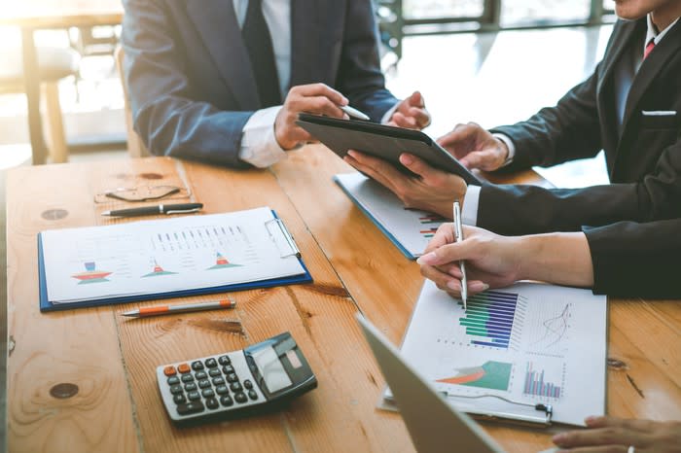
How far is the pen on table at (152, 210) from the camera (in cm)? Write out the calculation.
Opposite edges: (102, 214), (203, 206)
Physical size ~ 17.5 cm
Size in the image = sqrt((203 - 102)**2 + (214 - 206)**2) = 101 px
Focal length ~ 740 px
Depth = focal length * physical size / size in the image = 740 * 17.5 / 101 = 128.2 cm
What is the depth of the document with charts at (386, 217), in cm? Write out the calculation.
Opposite edges: (332, 178), (430, 239)
Physical size ~ 19.7 cm
Size in the image = sqrt((430 - 332)**2 + (239 - 178)**2) = 115 px
Depth = focal length * physical size / size in the image = 740 * 19.7 / 115 = 126.8 cm
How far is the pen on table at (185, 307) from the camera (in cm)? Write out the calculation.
Opposite edges: (121, 314), (235, 303)
Physical size ~ 14.9 cm
Size in the image = sqrt((235 - 121)**2 + (314 - 303)**2) = 115 px
Depth = focal length * physical size / size in the image = 740 * 14.9 / 115 = 95.9 cm
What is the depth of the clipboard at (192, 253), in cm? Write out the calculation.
Opposite edges: (38, 272), (296, 244)
Physical size ~ 35.5 cm
Size in the image = sqrt((296 - 38)**2 + (272 - 244)**2) = 260 px
Depth = focal length * physical size / size in the image = 740 * 35.5 / 260 = 101.0 cm
